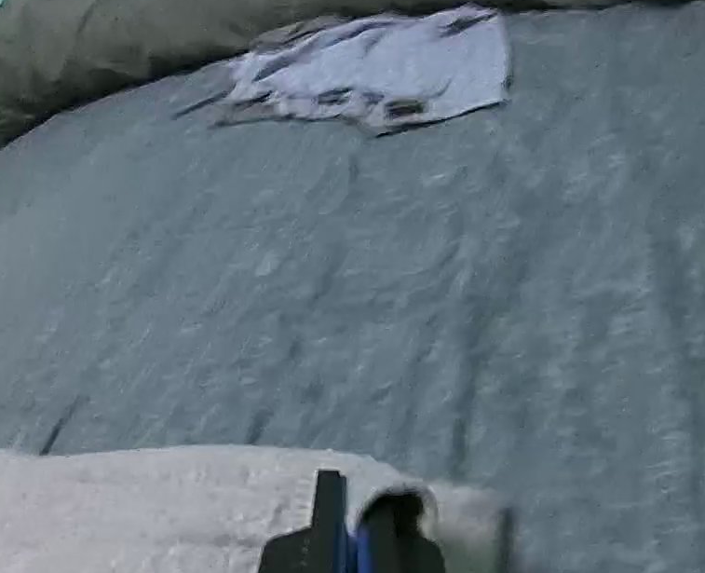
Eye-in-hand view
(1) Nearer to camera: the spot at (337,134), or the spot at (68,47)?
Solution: the spot at (337,134)
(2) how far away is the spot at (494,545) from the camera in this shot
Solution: 20.0cm
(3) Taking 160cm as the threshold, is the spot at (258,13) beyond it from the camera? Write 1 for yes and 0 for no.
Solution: 0
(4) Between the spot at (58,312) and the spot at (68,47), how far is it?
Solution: 52.6cm
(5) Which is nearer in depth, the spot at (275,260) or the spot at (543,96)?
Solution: the spot at (275,260)
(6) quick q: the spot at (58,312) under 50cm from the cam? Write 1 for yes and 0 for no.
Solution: 1
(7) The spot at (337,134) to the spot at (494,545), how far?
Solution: 38.3cm
